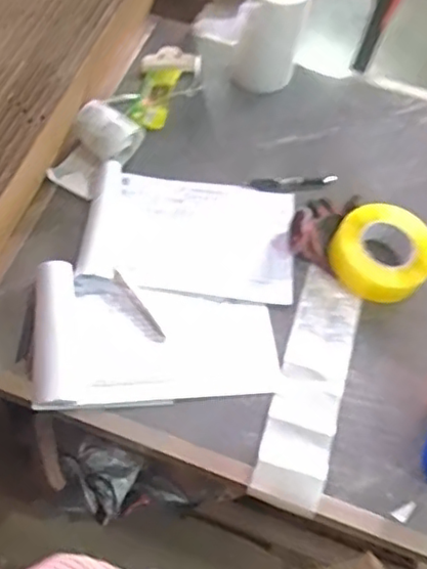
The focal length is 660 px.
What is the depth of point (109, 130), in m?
0.958
